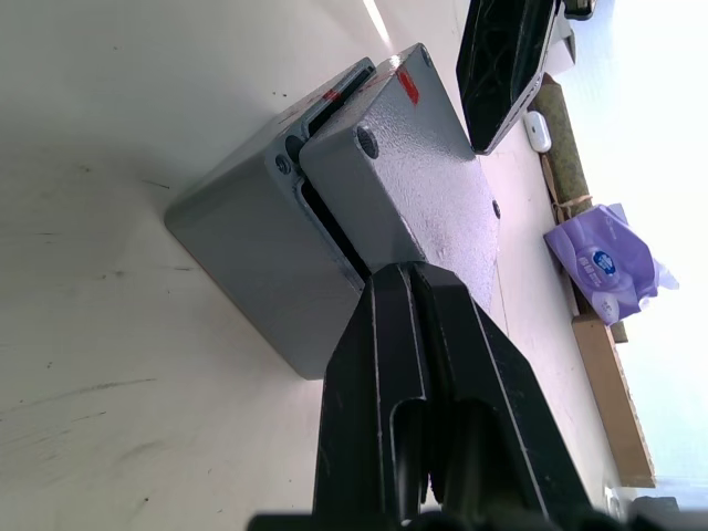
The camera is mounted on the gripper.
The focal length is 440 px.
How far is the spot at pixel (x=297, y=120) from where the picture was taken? The depth is 0.102 m.
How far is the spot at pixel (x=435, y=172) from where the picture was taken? The depth is 0.125 m.
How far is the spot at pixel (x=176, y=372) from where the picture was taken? The depth is 0.105 m.
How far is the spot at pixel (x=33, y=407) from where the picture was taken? The depth is 0.080 m.
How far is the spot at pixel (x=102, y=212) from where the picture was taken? The depth is 0.099 m.
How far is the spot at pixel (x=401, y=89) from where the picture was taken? The depth is 0.121 m.
